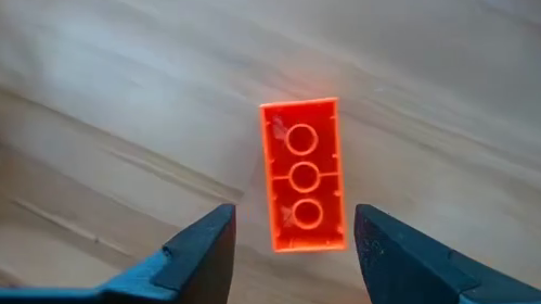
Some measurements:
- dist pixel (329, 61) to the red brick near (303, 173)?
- The Euclidean distance from pixel (329, 61) to the red brick near (303, 173) measures 5.5 centimeters.
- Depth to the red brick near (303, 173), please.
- The red brick near (303, 173) sits 15.4 centimeters from the camera.
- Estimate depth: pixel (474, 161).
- The distance between the lens and pixel (474, 161) is 16.4 centimeters.
